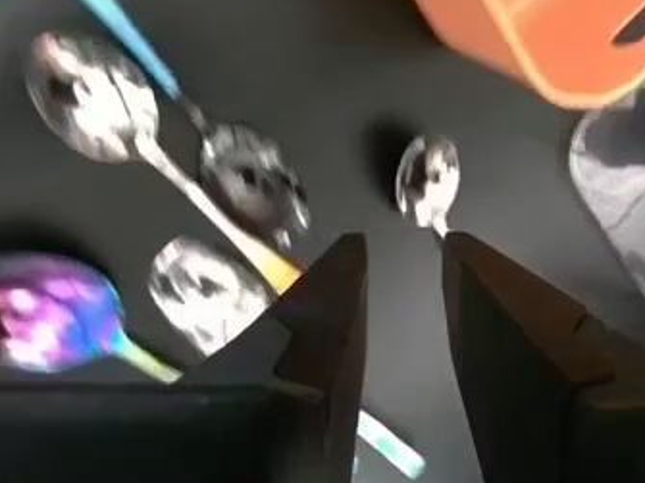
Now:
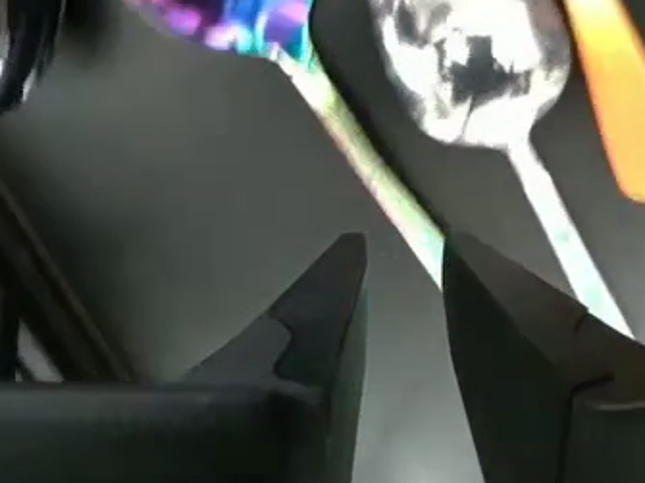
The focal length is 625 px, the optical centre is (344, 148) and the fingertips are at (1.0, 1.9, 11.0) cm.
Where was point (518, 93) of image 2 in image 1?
[240, 312]
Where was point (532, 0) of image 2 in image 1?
[230, 264]
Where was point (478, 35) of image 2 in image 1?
[203, 276]
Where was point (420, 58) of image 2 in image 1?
[181, 307]
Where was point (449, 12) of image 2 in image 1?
[187, 275]
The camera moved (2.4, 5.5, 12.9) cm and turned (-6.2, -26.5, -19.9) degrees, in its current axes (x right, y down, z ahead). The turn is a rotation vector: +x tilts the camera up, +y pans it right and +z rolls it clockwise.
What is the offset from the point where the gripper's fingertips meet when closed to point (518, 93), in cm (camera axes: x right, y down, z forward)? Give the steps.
Match in image 1: (240, 312)
Lens distortion: small
Corrected for the turn = (240, 312) rotated by (6.2, 26.5, 19.9) degrees = (490, 249)
Parallax in y = 249 - 93 = 156 px
Pixels from centre = 249 - 148 = 101 px
Depth = (focal length * move down - pixels from centre * move ahead) / parallax = (625 * 5.5 - 101 * 12.9) / 156 = (3437.5 - 1302.9) / 156 = 2134.6 / 156 = 13.7 cm
Right of the camera = (x - centre x) * depth / focal length = (518 - 344) * 13.7 / 625 = 3.8 cm
Down from the camera = (y - centre y) * depth / focal length = (93 - 148) * 13.7 / 625 = -1.2 cm
Offset = (right, down, depth) - fingertips = (3.8, -1.2, 13.7) - (1.0, 1.9, 11.0) = (2.8, -3.1, 2.7) cm
Is that point where the fingertips would close? no
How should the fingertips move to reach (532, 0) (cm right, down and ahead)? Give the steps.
Match in image 1: (230, 264)
Lens distortion: small
Corrected for the turn = (230, 264) rotated by (6.2, 26.5, 19.9) degrees = (497, 201)
Parallax in y = 201 - 0 = 201 px
Pixels from centre = 201 - 148 = 53 px
Depth = (focal length * move down - pixels from centre * move ahead) / parallax = (625 * 5.5 - 53 * 12.9) / 201 = (3437.5 - 683.7) / 201 = 2753.8 / 201 = 13.7 cm
Right of the camera = (x - centre x) * depth / focal length = (532 - 344) * 13.7 / 625 = 4.1 cm
Down from the camera = (y - centre y) * depth / focal length = (0 - 148) * 13.7 / 625 = -3.2 cm
Offset = (right, down, depth) - fingertips = (4.1, -3.2, 13.7) - (1.0, 1.9, 11.0) = (3.1, -5.1, 2.7) cm
Is that point where the fingertips would close? no
